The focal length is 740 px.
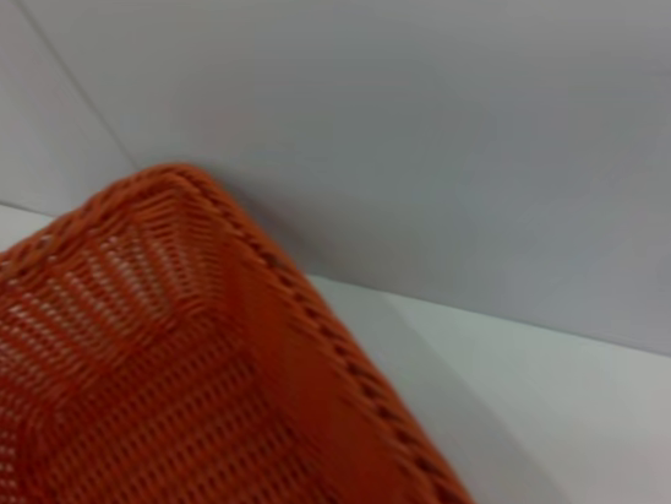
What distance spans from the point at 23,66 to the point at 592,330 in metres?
0.34

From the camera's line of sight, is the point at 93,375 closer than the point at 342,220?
No

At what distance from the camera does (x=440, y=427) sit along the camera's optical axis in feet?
1.24

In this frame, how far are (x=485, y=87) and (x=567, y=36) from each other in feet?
0.13

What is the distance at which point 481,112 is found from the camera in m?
0.28

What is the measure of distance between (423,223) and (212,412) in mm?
163

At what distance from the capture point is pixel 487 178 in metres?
0.31

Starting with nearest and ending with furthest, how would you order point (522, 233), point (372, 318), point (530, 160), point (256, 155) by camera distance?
1. point (530, 160)
2. point (522, 233)
3. point (256, 155)
4. point (372, 318)

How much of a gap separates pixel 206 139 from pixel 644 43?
22.8 centimetres

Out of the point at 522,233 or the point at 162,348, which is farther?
the point at 162,348

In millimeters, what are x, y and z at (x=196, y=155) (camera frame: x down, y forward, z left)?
(-53, 405, 76)

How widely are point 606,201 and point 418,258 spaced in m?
0.12

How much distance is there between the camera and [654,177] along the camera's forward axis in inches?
10.46

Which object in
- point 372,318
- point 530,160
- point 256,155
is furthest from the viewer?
point 372,318

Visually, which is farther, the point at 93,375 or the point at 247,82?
the point at 93,375

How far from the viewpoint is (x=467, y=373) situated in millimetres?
393

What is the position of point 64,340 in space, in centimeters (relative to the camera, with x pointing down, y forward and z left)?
(5.2, 43.9, 16.0)

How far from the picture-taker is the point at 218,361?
43.9 cm

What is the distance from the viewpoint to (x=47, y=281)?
0.42m

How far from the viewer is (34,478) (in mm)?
421

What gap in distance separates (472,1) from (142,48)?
173 millimetres

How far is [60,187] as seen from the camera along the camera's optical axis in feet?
1.74

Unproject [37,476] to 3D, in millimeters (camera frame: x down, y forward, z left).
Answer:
(126, 423, 168)
